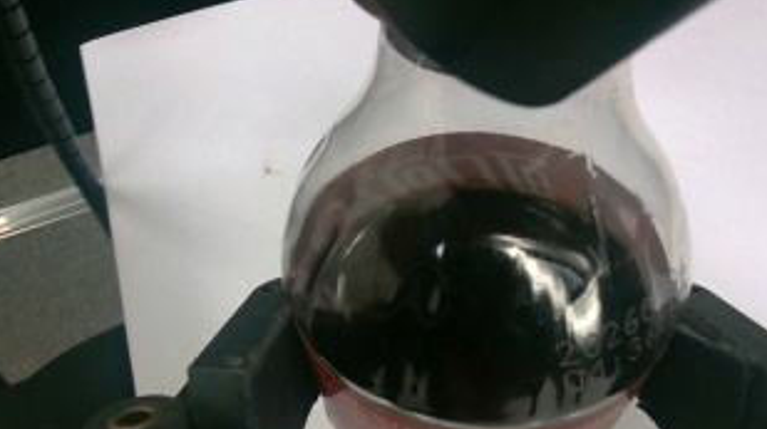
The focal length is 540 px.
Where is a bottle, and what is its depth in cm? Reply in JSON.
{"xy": [487, 251], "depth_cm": 6.7}
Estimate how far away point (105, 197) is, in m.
0.278
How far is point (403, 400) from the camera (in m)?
0.072
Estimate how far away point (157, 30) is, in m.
0.376
